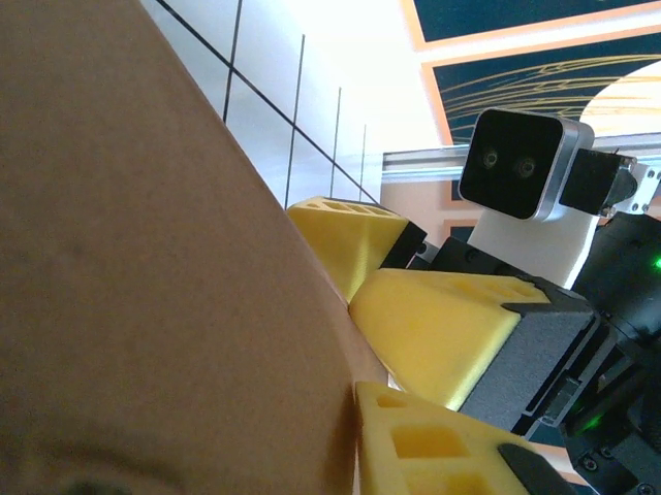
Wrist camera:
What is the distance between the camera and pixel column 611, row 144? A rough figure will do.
Roughly 0.57 m

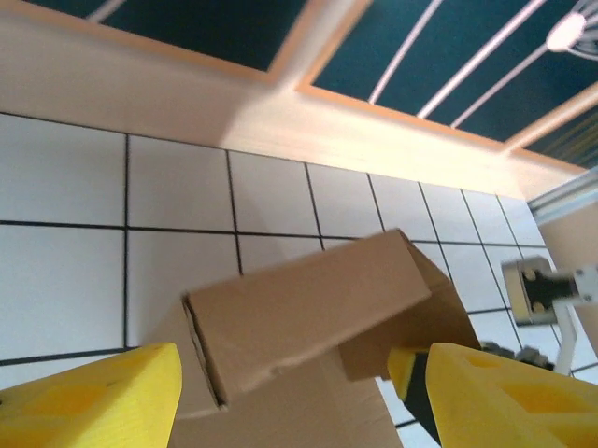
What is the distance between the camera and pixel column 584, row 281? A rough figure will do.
Roughly 0.20 m

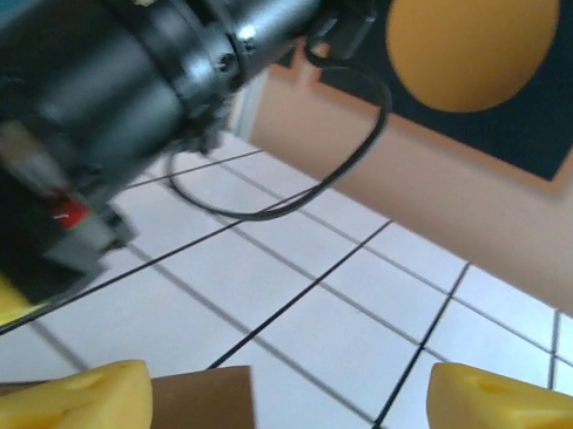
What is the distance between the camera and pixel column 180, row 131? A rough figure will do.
Roughly 0.14 m

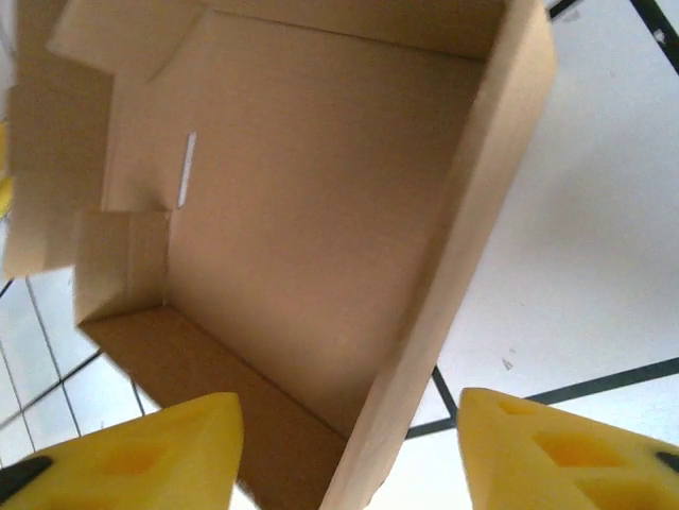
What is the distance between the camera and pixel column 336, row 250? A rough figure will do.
Roughly 0.16 m

